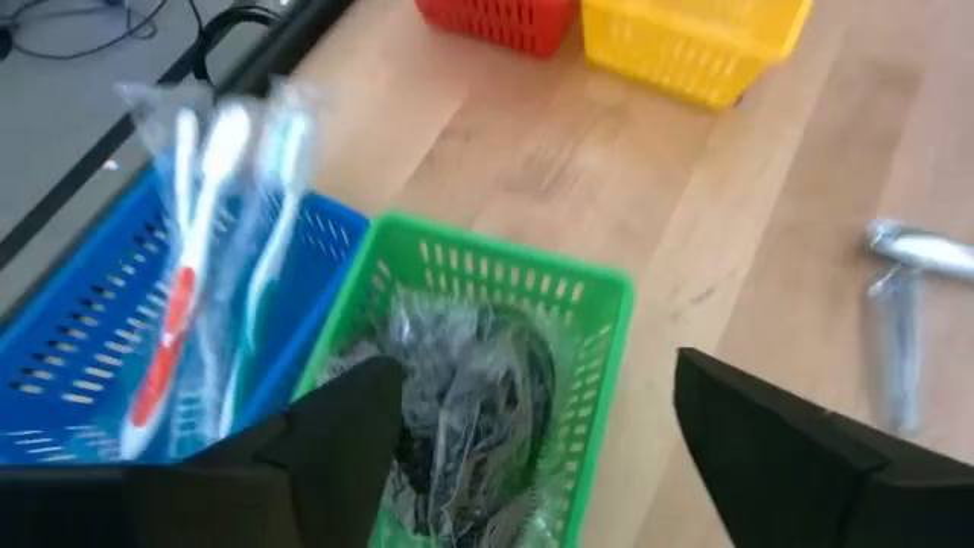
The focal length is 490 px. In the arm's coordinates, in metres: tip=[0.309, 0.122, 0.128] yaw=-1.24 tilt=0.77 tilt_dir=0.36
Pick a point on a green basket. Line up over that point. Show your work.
Green basket: at (586, 297)
Spot straight below the gripper: (527, 412)
Offset right in the picture ~ 0.026 m
Offset up in the picture ~ 0.049 m
Picture right, in the arm's axes = (cos(yaw), sin(yaw)) = (cos(-1.24), sin(-1.24)) = (0.325, -0.946)
Picture up, in the arm's axes = (-sin(yaw), cos(yaw)) = (0.946, 0.325)
Move = offset right * picture right + offset up * picture up = 0.026 * (0.325, -0.946) + 0.049 * (0.946, 0.325) = (0.055, -0.009) m
Goal = tip + move = (0.309, 0.122) + (0.055, -0.009) = (0.364, 0.113) m
Length of the move = sqrt(0.055**2 + (-0.009)**2) = 0.056 m
Lined up already (within 0.02 m)? 0.056 >= 0.02, so no
